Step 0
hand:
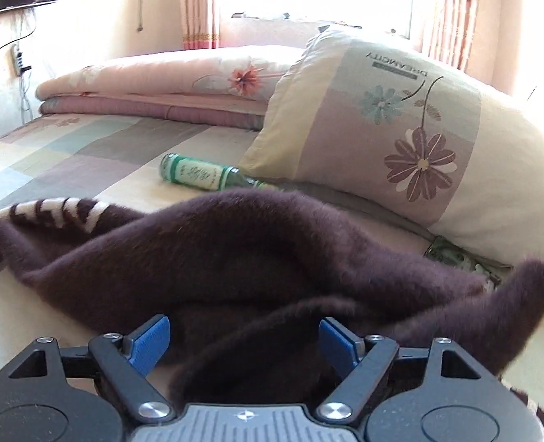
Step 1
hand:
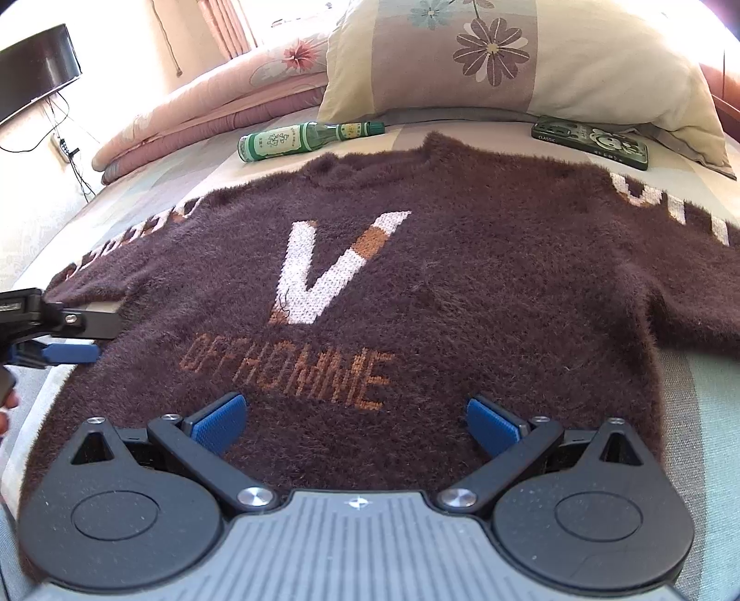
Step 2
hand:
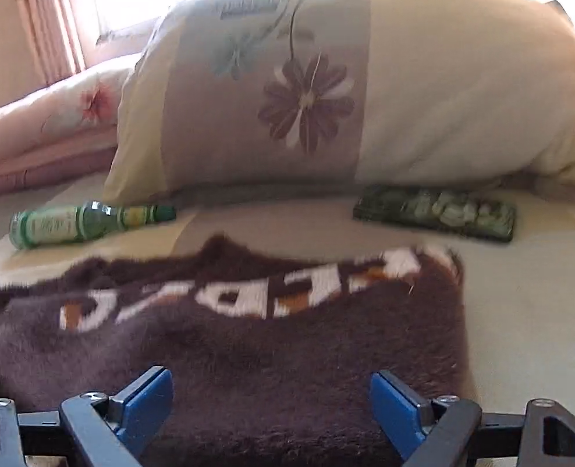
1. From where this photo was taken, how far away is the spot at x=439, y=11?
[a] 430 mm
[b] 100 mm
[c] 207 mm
a
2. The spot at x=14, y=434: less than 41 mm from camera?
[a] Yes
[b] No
b
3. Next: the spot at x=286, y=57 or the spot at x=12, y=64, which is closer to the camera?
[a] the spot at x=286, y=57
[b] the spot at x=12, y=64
a
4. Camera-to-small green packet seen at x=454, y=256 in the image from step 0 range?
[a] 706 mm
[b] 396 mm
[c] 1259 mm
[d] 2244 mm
b
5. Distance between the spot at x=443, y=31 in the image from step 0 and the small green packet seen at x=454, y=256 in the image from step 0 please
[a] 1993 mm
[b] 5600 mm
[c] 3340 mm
a
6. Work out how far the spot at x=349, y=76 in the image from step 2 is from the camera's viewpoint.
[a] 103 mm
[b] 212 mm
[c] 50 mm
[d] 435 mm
d
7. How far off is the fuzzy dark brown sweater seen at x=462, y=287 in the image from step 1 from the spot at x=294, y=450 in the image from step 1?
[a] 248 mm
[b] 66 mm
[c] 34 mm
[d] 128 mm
d
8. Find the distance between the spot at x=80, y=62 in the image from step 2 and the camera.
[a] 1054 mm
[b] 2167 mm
b
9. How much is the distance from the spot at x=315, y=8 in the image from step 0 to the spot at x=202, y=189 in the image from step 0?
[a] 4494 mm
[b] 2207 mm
b
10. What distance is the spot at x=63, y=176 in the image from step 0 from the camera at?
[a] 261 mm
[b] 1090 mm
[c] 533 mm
c
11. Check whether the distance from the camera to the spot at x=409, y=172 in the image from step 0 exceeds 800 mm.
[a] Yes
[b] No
b
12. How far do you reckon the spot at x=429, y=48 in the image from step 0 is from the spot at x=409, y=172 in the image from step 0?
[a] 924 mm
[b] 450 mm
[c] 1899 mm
c
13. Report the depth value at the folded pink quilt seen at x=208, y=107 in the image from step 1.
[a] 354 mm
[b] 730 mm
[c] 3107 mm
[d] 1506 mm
b
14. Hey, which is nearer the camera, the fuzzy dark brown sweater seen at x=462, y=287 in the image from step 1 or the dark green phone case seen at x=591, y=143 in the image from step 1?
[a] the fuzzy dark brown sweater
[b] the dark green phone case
a
